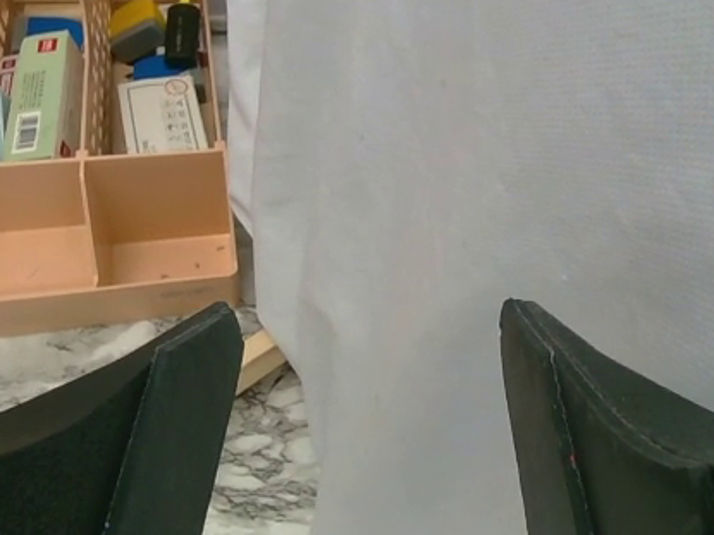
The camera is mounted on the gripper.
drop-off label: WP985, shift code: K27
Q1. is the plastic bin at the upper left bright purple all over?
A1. No, the bin is a peach or light orange colour, not purple.

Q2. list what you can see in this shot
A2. A divided bin with small boxes and other items in it, a big pale cloth, a marble-patterned surface, a strip of light wood and two dark gripper fingers.

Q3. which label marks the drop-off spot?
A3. The drop-off label is WP985.

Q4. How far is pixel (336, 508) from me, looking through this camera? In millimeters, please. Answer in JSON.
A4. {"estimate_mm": 296}

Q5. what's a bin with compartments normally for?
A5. Sorting and storing small items

